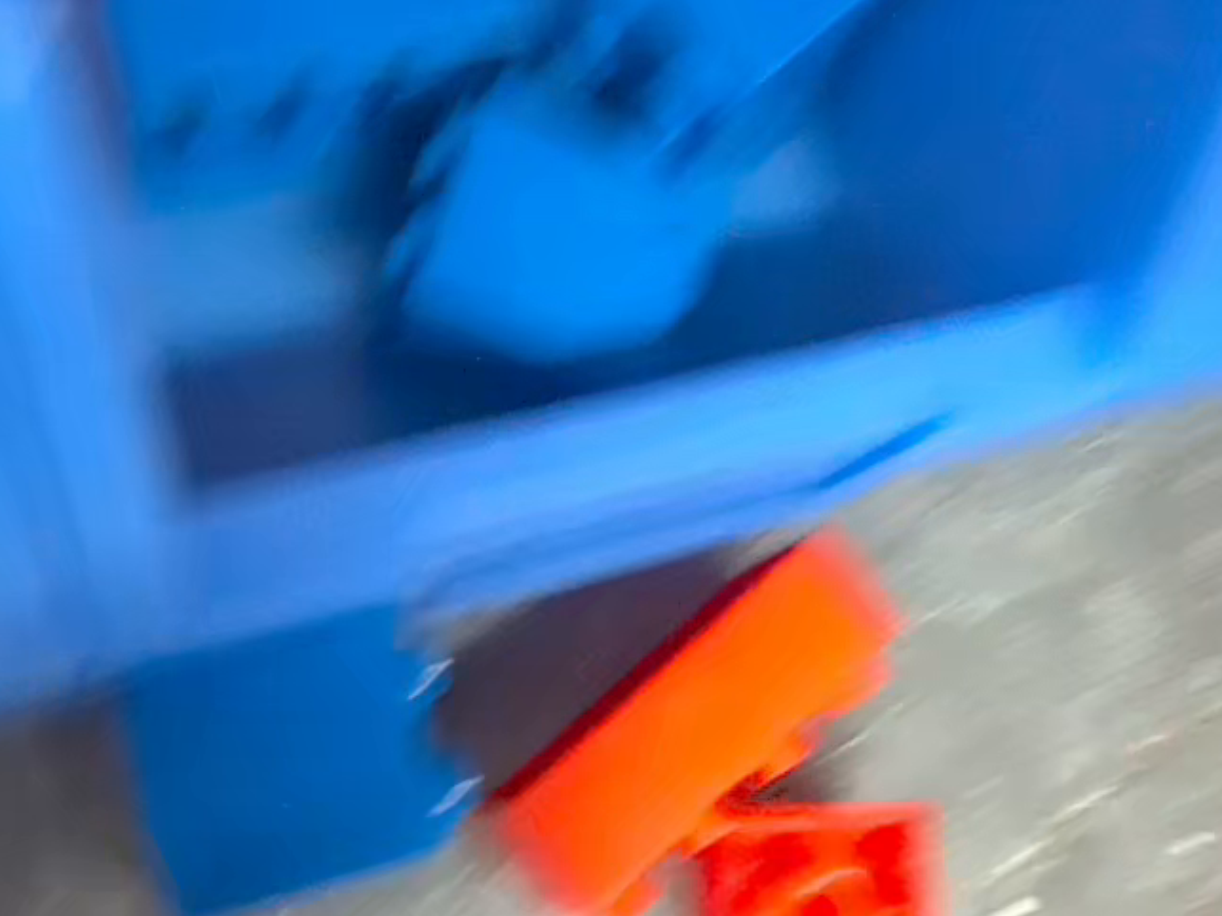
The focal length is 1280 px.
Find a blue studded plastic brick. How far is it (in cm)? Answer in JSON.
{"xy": [559, 249], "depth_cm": 18.7}
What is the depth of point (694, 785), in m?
0.183
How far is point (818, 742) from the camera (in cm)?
22.2
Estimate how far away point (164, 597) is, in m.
0.143
